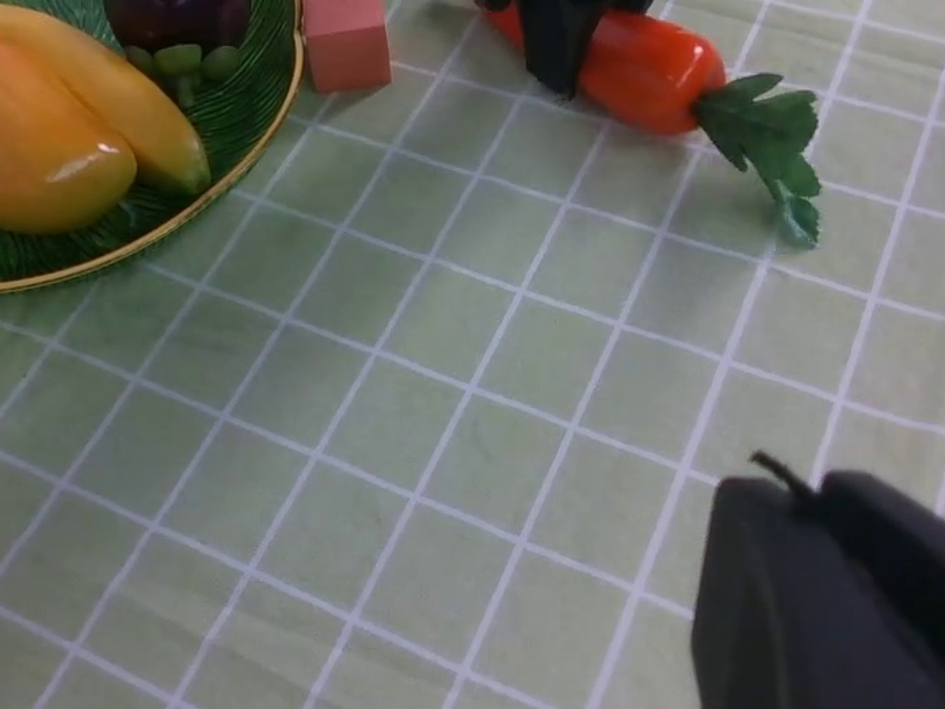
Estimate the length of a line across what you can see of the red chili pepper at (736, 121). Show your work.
Real span ≈ 9.9 cm
Edge pixels: (596, 28), (815, 174)
Span in the image = √((815 - 596)² + (174 - 28)²) = 263 px
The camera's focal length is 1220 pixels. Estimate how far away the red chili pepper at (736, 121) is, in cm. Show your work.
Distance from the camera = focal length · real span / span in the image = 1220 · 9.9 / 263 = 45.9 cm
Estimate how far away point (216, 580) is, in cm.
41.1
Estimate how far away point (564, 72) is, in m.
0.492
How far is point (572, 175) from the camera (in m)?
0.497
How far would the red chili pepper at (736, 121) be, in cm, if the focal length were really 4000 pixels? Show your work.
Distance from the camera = focal length · real span / span in the image = 4000 · 9.9 / 263 = 150.6 cm
